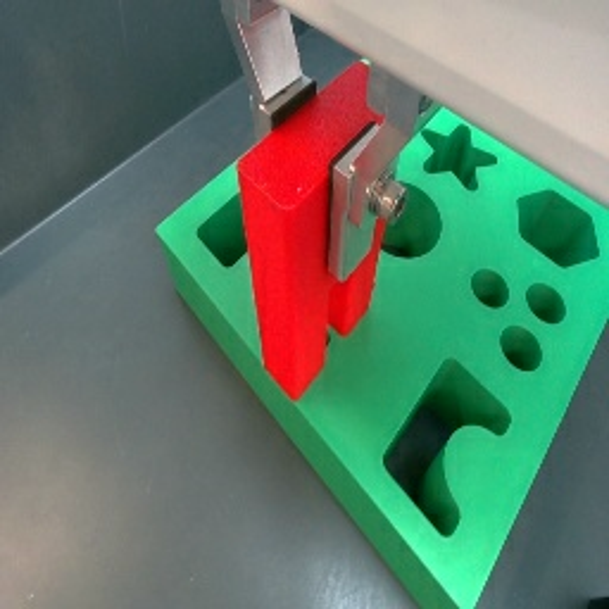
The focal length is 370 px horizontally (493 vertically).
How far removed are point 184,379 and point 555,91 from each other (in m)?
0.231

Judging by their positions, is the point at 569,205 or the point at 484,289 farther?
the point at 569,205

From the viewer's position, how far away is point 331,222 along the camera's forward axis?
0.127 metres

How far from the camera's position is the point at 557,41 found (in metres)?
0.057

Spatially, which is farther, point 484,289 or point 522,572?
point 484,289

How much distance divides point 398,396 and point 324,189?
10.5 centimetres

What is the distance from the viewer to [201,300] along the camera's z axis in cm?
23.4

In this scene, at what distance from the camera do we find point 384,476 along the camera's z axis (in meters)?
0.173

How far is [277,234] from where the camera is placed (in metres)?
0.120

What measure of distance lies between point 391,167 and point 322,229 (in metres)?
0.028

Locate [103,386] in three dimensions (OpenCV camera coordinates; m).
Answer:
(-0.129, 0.041, 0.245)

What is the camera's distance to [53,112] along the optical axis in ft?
0.950

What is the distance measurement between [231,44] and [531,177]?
290 millimetres

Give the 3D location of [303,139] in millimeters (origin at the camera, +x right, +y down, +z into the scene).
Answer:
(2, -41, 122)

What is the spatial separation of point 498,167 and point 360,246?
7.28 inches

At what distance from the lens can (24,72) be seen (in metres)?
0.269

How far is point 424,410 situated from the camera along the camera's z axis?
0.237 meters

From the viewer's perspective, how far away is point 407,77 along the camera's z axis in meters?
0.077

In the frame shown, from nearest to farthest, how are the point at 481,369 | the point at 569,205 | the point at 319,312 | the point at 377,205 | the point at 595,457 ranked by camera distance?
the point at 377,205
the point at 319,312
the point at 481,369
the point at 595,457
the point at 569,205

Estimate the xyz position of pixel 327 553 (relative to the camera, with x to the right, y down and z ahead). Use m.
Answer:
(0.016, 0.103, 0.203)

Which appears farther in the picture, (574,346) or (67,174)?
(67,174)

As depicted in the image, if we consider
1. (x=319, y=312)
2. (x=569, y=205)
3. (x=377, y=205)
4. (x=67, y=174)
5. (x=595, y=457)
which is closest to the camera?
(x=377, y=205)

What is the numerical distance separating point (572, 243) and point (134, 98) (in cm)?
36.2
